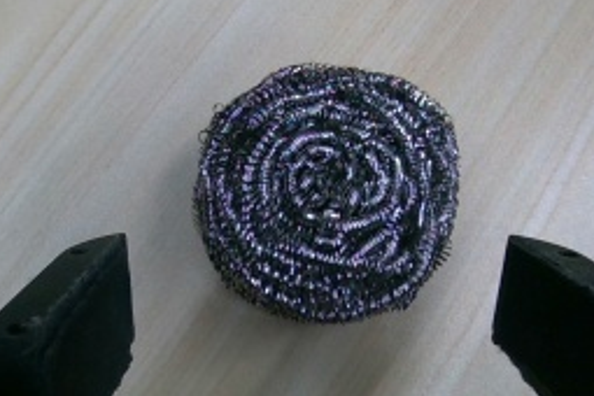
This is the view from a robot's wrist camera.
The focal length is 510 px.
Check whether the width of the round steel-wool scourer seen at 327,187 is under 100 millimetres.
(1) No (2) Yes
2
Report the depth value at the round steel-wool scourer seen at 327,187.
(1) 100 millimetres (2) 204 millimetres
1
